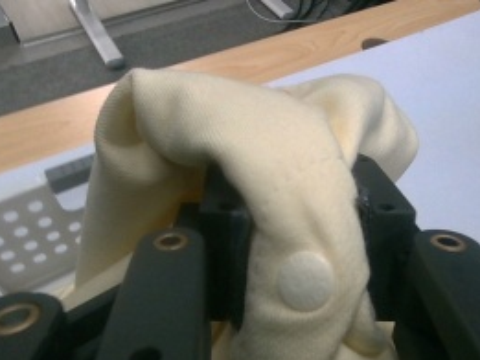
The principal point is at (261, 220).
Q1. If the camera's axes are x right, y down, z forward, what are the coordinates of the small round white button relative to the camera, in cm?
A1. (0.9, 1.1, 7.7)

